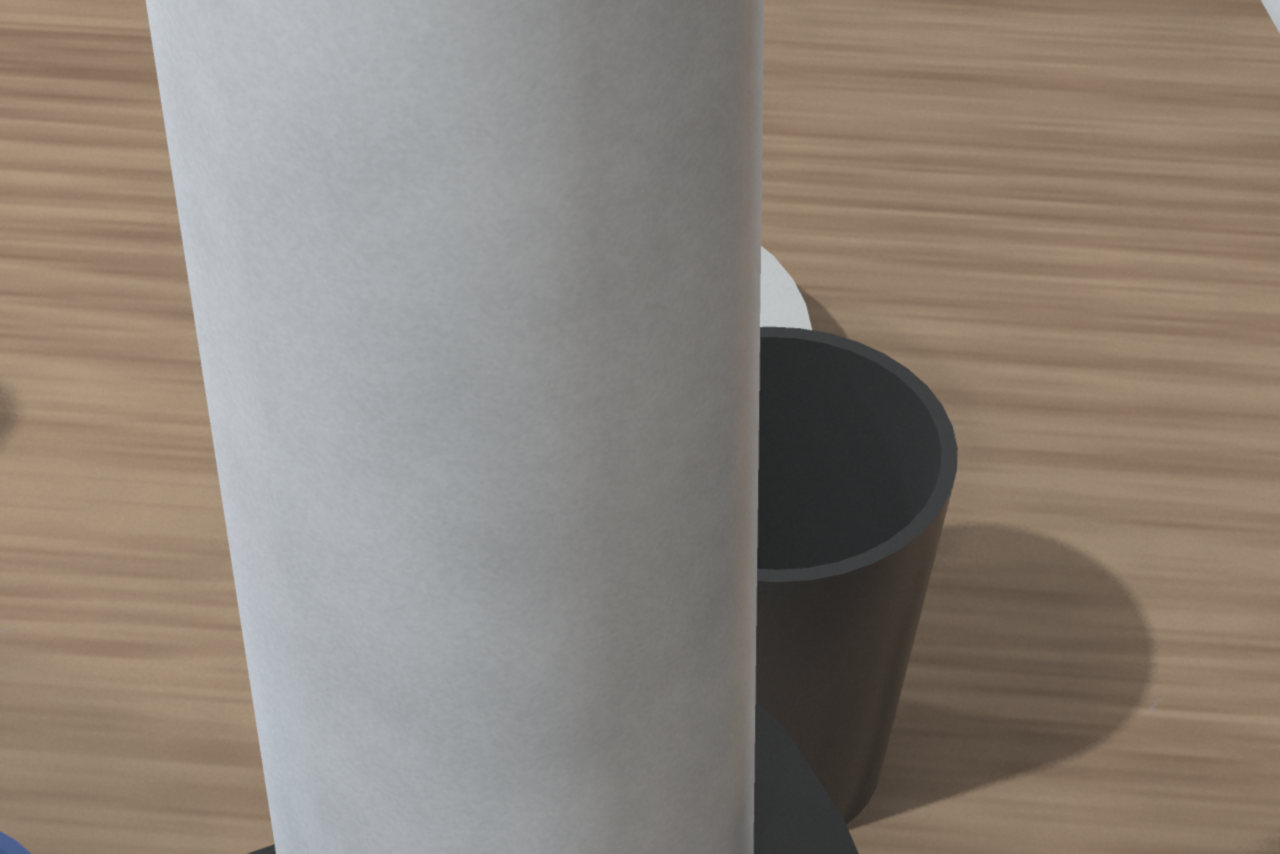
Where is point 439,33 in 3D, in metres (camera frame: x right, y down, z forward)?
(-0.019, -0.036, 0.283)

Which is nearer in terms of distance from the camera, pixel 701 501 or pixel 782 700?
pixel 701 501

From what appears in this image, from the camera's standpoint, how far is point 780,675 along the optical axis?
0.56 metres

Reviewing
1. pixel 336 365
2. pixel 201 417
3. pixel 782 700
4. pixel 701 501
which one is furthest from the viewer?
pixel 201 417

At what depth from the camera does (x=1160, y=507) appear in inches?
26.50

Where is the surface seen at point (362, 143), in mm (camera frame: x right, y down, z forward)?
(-27, -27, 292)

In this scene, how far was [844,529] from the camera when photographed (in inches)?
23.86

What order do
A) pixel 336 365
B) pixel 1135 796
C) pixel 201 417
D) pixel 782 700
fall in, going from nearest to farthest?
pixel 336 365
pixel 782 700
pixel 1135 796
pixel 201 417

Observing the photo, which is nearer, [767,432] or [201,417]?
[767,432]

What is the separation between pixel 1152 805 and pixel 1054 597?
0.194 ft

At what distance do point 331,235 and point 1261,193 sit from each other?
48.7cm

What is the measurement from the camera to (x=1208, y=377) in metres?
0.70

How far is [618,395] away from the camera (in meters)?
0.32

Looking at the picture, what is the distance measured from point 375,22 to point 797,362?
311mm

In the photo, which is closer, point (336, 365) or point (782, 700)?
point (336, 365)

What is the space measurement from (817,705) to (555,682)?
22.9 centimetres

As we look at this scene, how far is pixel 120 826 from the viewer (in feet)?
2.00

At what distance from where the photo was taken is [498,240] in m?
0.30

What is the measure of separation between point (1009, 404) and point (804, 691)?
15.4 centimetres

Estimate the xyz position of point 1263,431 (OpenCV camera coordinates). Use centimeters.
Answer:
(14.1, 0.1, 69.0)

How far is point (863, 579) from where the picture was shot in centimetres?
54.3

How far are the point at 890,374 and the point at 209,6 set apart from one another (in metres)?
0.30

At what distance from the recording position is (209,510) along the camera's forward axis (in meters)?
0.68
